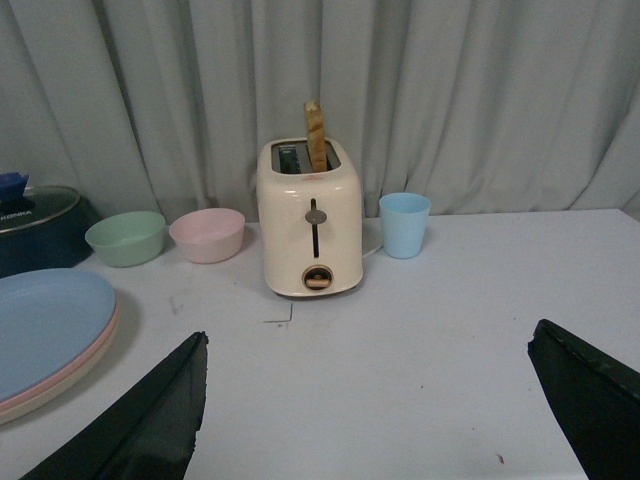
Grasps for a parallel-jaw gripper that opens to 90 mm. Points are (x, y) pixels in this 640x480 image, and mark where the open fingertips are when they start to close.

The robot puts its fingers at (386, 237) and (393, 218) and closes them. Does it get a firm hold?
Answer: Yes

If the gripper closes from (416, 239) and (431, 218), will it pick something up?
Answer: Yes

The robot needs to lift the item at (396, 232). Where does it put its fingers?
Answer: [[373, 225], [430, 232]]

